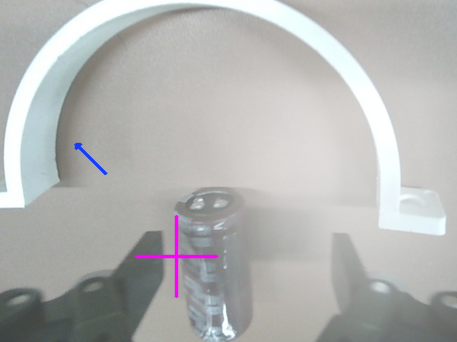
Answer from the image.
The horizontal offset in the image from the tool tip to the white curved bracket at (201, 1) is 0.013 m left.
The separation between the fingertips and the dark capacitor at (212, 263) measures 0.020 m.
